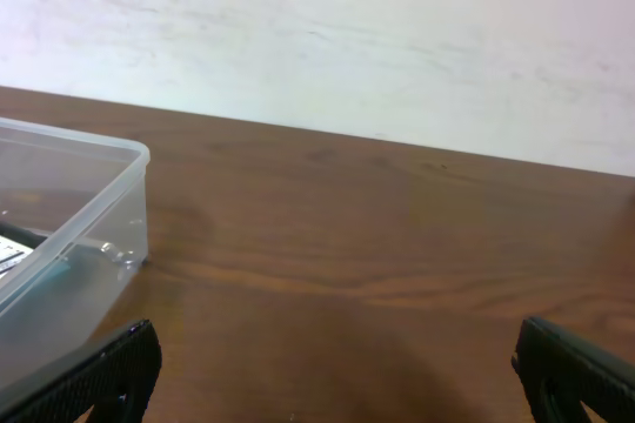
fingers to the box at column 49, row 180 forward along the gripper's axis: 0.21 meters
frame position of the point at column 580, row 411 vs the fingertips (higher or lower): lower
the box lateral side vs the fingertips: left
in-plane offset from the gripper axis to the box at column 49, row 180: left by 0.22 meters / down by 0.03 meters
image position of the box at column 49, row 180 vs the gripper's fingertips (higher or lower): higher
